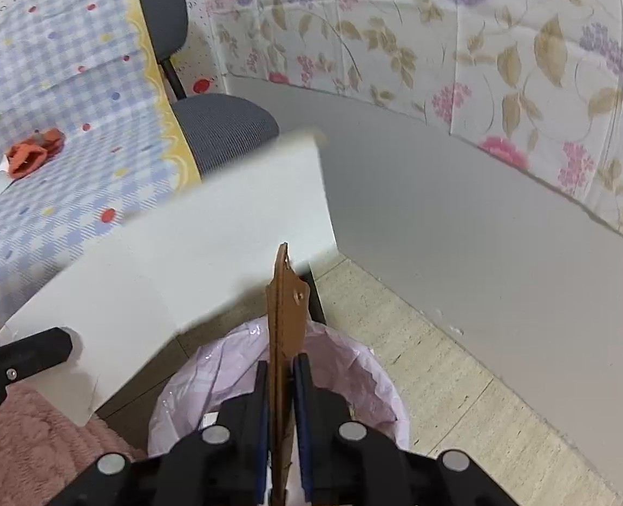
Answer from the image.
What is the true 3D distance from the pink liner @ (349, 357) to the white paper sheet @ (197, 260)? I'd say 23.5 cm.
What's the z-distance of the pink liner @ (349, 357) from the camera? 35.5 cm from the camera.
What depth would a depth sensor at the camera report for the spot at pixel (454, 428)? Roughly 51.9 cm.
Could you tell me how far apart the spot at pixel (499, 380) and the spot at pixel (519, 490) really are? ~23.4 cm
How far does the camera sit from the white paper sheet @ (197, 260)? It's roughly 17.8 cm from the lens.
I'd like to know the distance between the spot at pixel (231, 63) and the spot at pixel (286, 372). Close to 88.1 cm.
